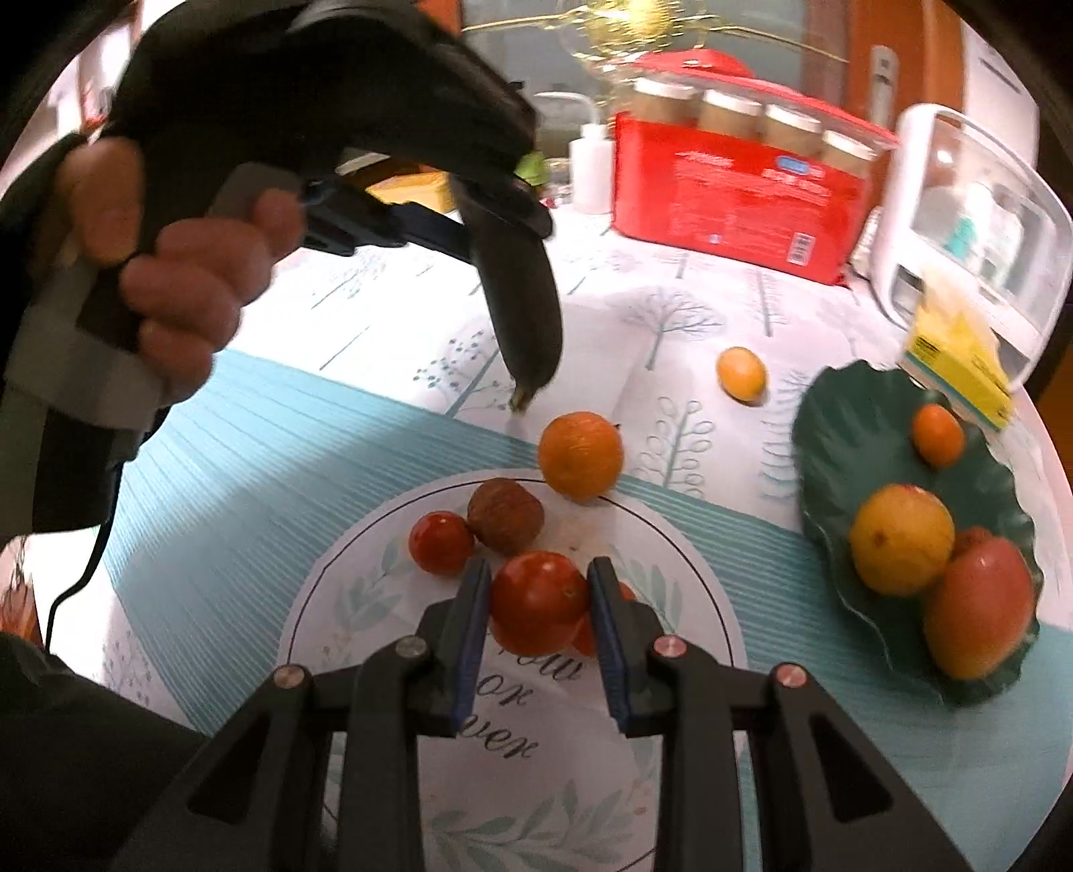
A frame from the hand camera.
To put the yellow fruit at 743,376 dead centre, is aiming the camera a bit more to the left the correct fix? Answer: no
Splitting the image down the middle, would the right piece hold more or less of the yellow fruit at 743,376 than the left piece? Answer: more
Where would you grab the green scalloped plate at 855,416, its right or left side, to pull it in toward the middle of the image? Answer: left
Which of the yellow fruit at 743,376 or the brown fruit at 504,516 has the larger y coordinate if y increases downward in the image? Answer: the brown fruit
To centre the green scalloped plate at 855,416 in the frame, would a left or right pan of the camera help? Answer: right
